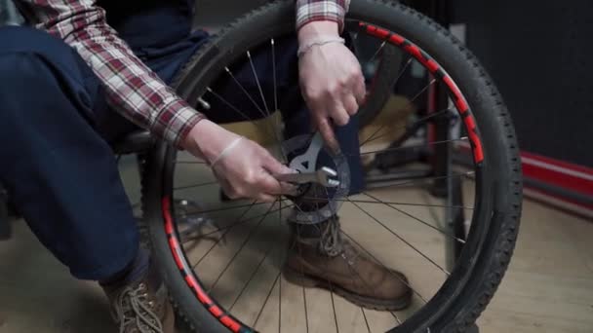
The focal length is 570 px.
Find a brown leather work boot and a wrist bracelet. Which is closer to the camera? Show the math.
Brown leather work boot: at (344, 270), depth ≈ 106.3 cm
Wrist bracelet: at (318, 43), depth ≈ 78.6 cm
Compare the depths: 78.6 < 106.3
Closer: wrist bracelet
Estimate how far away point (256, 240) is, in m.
1.32
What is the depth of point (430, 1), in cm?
131.2
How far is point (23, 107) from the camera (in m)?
0.76
